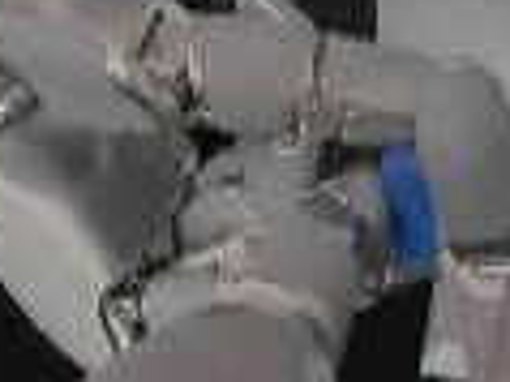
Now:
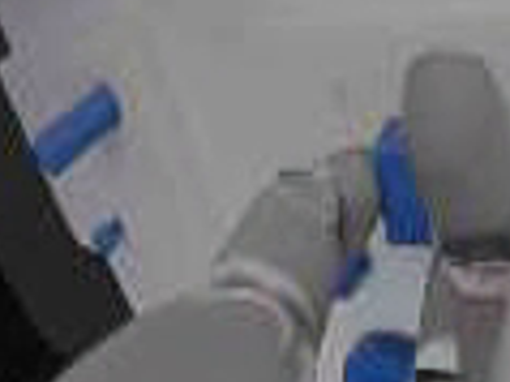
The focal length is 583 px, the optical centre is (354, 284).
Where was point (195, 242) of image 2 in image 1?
out of view
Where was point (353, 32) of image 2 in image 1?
out of view
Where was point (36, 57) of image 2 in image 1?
out of view
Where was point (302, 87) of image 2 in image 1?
out of view
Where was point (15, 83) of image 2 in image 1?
out of view
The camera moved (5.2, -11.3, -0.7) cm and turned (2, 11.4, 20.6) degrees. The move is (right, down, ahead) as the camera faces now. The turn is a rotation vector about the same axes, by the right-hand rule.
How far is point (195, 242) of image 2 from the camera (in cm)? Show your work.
Match in image 1: out of view, so can't triangulate
Estimated depth ≈ 24.9 cm
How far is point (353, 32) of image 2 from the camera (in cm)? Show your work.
Match in image 1: out of view, so can't triangulate
Estimated depth ≈ 14.9 cm
